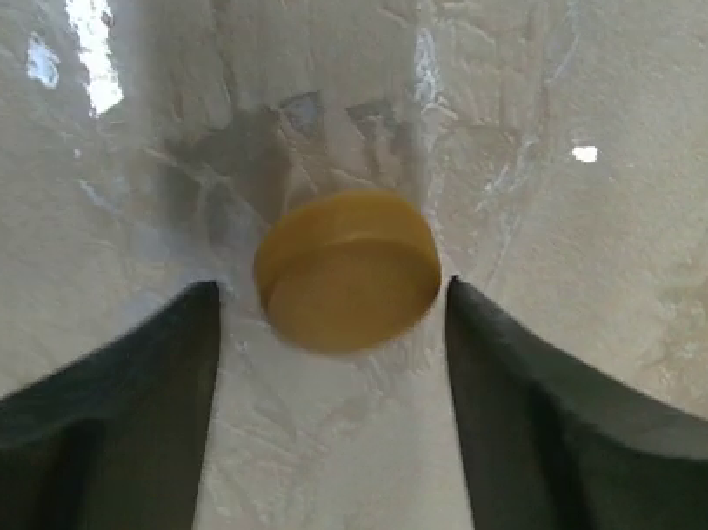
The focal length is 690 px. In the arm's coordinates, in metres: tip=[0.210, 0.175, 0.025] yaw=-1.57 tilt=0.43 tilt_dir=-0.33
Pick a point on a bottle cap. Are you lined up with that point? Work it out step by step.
Bottle cap: pixel (348, 270)
Going straight down, the gripper lands at: (330, 294)
Error right in the image ≈ 0.003 m
Error up in the image ≈ 0.010 m
Image right, in the arm's axes = (cos(yaw), sin(yaw)) = (cos(-1.57), sin(-1.57)) = (0.001, -1.000)
Image up, in the arm's axes = (-sin(yaw), cos(yaw)) = (1.000, 0.001)
Move = error right × image right + error up × image up = 0.003 × (0.001, -1.000) + 0.010 × (1.000, 0.001) = (0.010, -0.003) m
New position = tip + move = (0.210, 0.175) + (0.010, -0.003) = (0.220, 0.172) m
Distance to move = √(0.010² + (-0.003)²) = 0.010 m
Lined up (within 0.02 m)? 0.010 < 0.02, so yes
